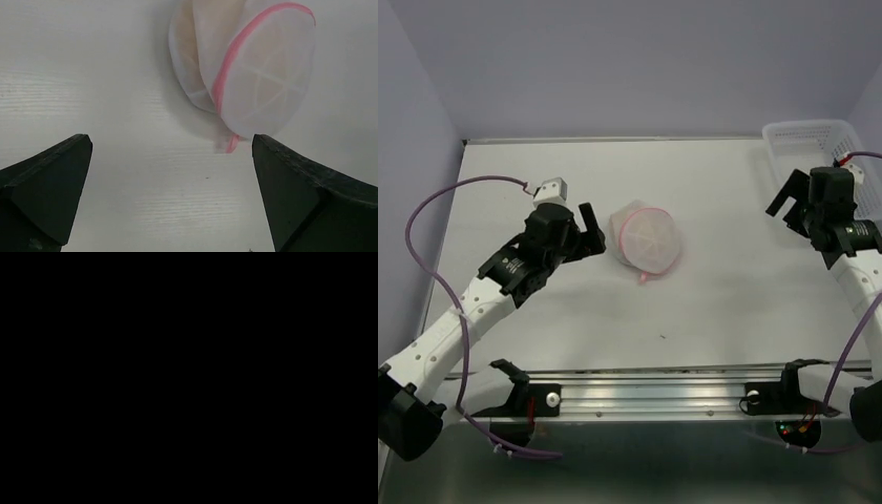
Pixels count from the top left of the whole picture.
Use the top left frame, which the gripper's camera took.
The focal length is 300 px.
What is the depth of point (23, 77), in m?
0.309
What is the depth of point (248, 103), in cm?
30.7
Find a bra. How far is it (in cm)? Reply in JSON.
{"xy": [199, 23], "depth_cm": 30.5}
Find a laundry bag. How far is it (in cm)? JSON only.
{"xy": [249, 57], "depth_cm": 28.5}
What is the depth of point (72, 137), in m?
0.136
